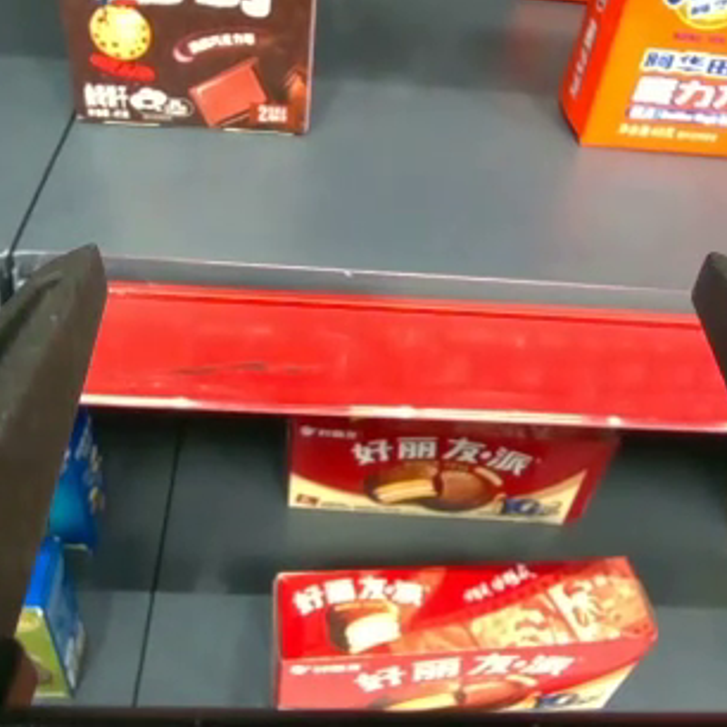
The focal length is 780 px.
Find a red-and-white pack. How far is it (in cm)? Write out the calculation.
Position in the image: (521, 635)
Edge pixels: (280, 641), (655, 632)
Span in the image = sqrt((655 - 280)^2 + (641 - 632)^2) = 375 px
Actual span ≈ 23.3 cm
Depth = focal length * actual span / span in the image = 780 * 23.3 / 375 = 48.5 cm
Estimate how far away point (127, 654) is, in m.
0.57
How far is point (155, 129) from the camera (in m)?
0.30
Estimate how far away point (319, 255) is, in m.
0.26
